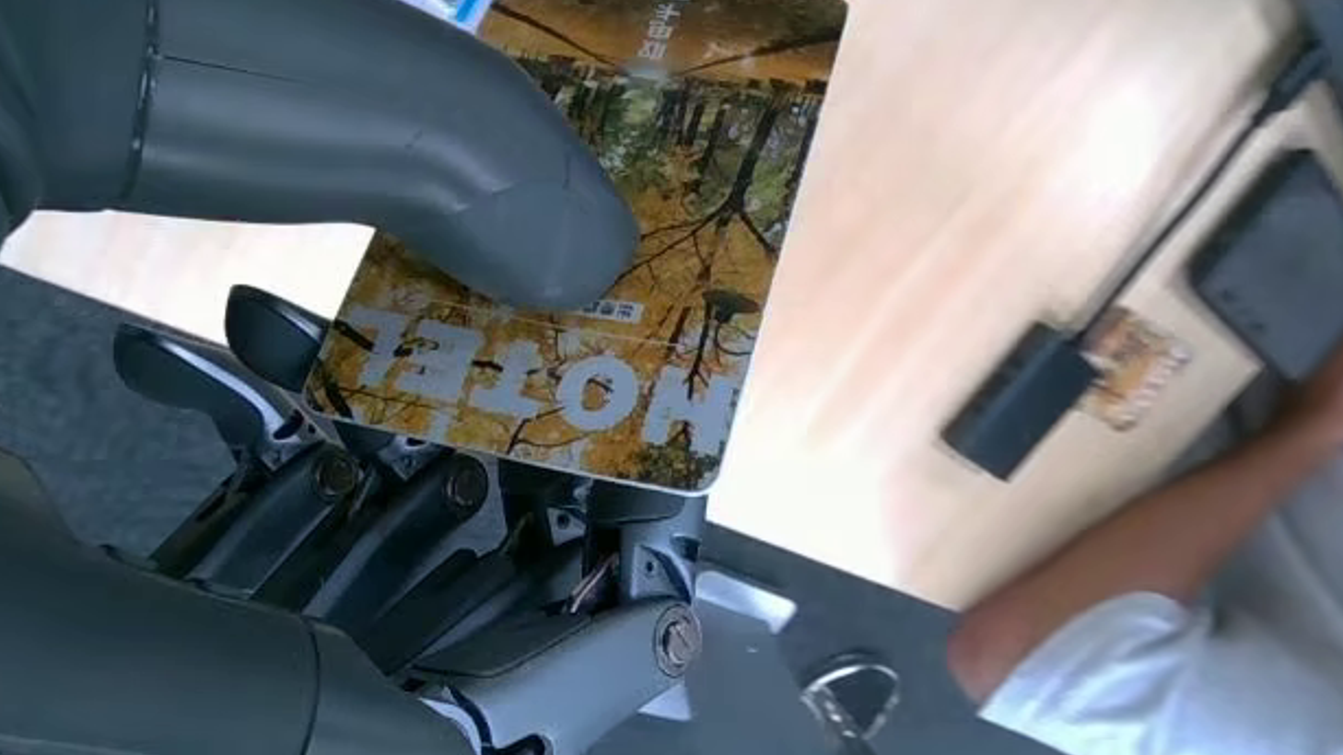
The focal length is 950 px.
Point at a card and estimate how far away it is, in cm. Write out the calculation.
Pixel: (1138, 357)
Edges: (1096, 416), (1155, 327)
Size in the image = sqrt((1155 - 1096)^2 + (416 - 327)^2) = 107 px
Real size: about 4.9 cm
Depth = focal length * real size / size in the image = 950 * 4.9 / 107 = 43.5 cm
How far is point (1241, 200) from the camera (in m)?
0.412
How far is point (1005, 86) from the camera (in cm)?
33.1
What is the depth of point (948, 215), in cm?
35.4
